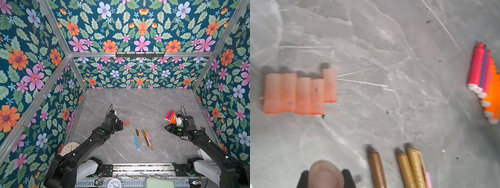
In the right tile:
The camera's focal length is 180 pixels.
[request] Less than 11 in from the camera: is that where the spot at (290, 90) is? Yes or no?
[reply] yes
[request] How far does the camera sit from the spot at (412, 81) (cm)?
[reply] About 31.4 cm.
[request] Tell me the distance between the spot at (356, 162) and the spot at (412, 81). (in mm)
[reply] Straight line: 151 mm.
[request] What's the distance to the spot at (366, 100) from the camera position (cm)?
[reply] The depth is 24.7 cm.
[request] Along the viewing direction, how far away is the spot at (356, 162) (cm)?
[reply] Roughly 22.7 cm from the viewpoint.
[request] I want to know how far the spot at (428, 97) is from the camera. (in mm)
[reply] It's roughly 336 mm from the lens.
